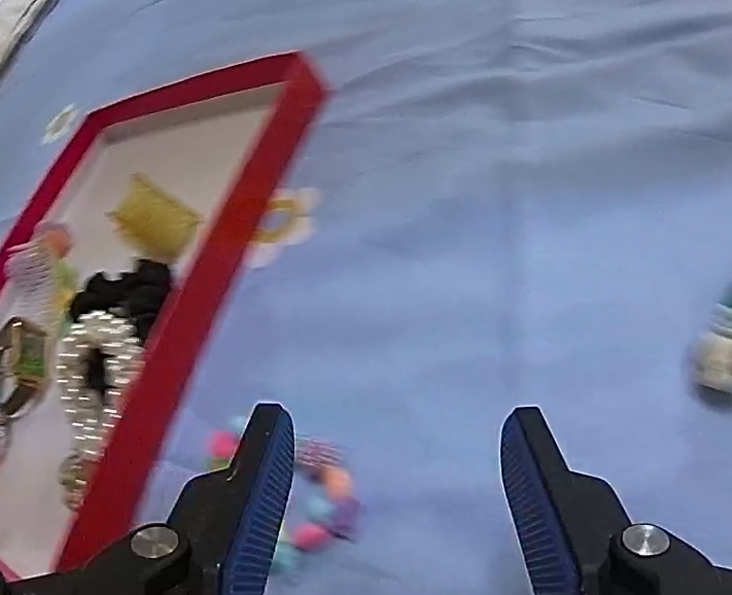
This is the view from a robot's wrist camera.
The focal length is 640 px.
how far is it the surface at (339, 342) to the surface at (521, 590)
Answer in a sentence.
The distance separating the surface at (339, 342) and the surface at (521, 590) is roughly 0.111 meters.

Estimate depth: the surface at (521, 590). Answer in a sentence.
The estimated depth of the surface at (521, 590) from the camera is 0.155 meters.

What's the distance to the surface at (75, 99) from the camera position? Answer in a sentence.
From where the picture was taken, the surface at (75, 99) is about 0.516 meters away.

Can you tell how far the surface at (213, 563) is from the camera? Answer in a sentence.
The photo places the surface at (213, 563) at a depth of 0.077 meters.

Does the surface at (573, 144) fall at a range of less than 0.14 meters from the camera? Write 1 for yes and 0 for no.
0

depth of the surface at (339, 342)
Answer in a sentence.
Along the camera's viewing axis, the surface at (339, 342) is 0.231 meters out.

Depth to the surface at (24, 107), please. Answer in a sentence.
Relative to the camera, the surface at (24, 107) sits at a depth of 0.592 meters.

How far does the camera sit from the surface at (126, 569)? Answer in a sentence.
The range from the camera to the surface at (126, 569) is 0.073 meters.

